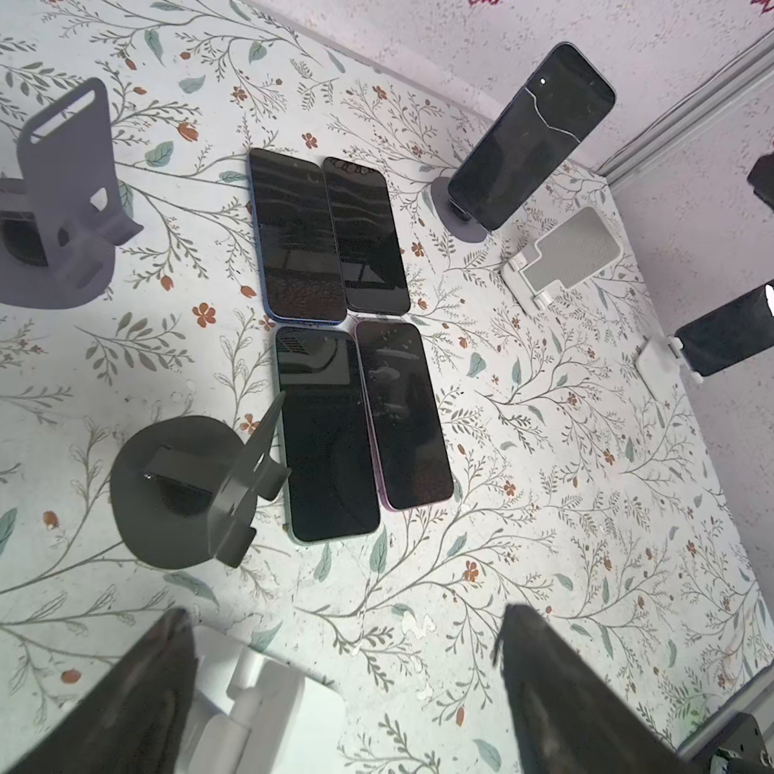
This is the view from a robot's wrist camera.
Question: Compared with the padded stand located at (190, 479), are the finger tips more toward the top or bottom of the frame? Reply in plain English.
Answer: The finger tips are nearer the bottom of the frame than the padded stand located at (190, 479).

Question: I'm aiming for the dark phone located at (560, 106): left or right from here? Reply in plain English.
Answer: Right, no doubt.

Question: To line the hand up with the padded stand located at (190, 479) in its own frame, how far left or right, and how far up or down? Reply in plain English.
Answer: The gripper should go 3.2 inches to the left and 2.2 inches down.

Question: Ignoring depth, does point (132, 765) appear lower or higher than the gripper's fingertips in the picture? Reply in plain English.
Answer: In the picture, point (132, 765) appears lower than the gripper's fingertips.

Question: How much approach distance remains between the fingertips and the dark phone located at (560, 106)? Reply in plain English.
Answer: 14.8 inches along the approach axis.

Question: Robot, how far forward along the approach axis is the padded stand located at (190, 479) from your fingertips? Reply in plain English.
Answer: Approximately 4.7 inches.

